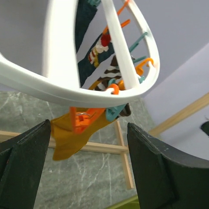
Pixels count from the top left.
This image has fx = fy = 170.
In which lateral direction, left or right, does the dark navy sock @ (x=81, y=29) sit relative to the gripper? Left
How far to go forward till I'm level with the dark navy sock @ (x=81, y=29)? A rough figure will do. 253 millimetres
